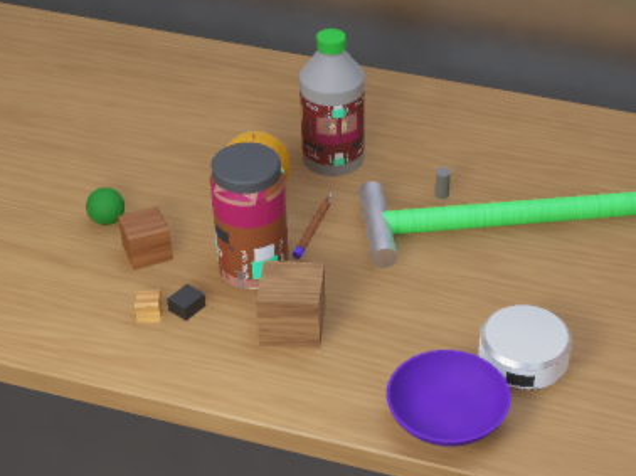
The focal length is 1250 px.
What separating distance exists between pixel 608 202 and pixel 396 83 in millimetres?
341

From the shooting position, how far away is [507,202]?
4.291ft

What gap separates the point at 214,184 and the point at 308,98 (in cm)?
19.8

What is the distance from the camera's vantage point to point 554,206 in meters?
1.30

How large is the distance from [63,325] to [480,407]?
1.350 ft

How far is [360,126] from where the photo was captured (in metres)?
1.37

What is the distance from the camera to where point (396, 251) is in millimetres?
1262

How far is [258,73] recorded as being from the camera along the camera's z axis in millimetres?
1548

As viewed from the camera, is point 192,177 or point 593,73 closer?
point 192,177

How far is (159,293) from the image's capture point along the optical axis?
1.22m

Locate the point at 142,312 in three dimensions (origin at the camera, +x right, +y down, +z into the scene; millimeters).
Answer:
(-169, 71, 1209)

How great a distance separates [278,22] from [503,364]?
0.70m

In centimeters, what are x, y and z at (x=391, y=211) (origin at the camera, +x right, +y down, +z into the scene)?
(7.7, -2.8, 130.3)

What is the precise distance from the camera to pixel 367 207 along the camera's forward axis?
130.8 cm

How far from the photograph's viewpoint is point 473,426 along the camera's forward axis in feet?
3.62
